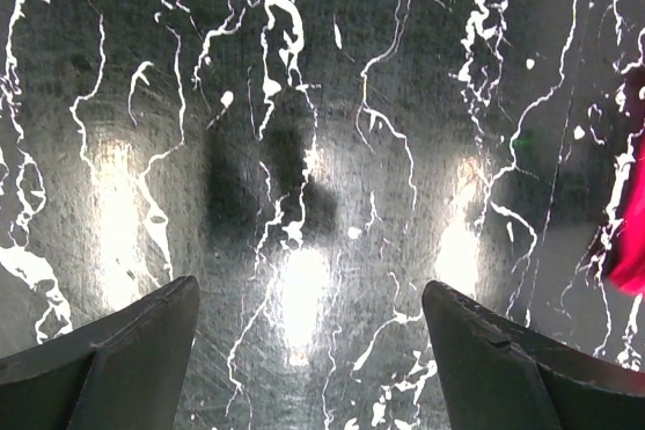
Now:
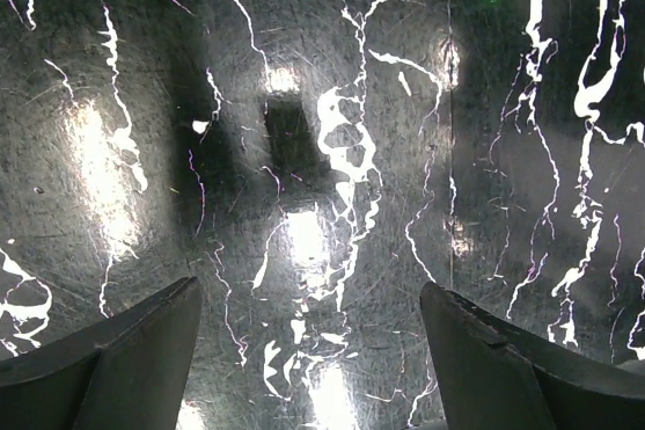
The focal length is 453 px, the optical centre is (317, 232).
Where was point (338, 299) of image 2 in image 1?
[417, 393]
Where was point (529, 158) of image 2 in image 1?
[591, 306]
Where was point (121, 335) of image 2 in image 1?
on the gripper
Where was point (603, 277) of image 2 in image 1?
hidden
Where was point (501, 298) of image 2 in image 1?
hidden
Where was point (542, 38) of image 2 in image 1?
[617, 217]
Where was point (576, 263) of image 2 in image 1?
hidden
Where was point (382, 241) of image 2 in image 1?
hidden
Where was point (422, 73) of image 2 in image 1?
[524, 225]
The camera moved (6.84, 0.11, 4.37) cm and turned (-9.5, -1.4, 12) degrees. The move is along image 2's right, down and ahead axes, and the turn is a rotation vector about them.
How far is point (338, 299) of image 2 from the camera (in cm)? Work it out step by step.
In image 1: (417, 393)
Lens distortion: small
Without the rotation = (417, 393) rotated by (9.5, 1.4, -12) degrees = (447, 289)
Disparity in x = 447 − 338 = 109 px
Pixels from centre = 447 − 317 = 130 px
Depth = (focal length × move right − pixels from centre × move ahead) ÷ disparity = (453 × 6.84 − 130 × 4.37) ÷ 109 = (3098.52 − 568.1) ÷ 109 = 2530.42 ÷ 109 = 23.2 cm
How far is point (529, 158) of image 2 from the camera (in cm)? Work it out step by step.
In image 1: (591, 306)
Lens distortion: small
Without the rotation = (591, 306) rotated by (9.5, 1.4, -12) degrees = (607, 171)
Disparity in x = 607 − 529 = 78 px
Pixels from centre = 607 − 317 = 290 px
Depth = (focal length × move right − pixels from centre × move ahead) ÷ disparity = (453 × 6.84 − 290 × 4.37) ÷ 78 = (3098.52 − 1267.3) ÷ 78 = 1831.22 ÷ 78 = 23.5 cm
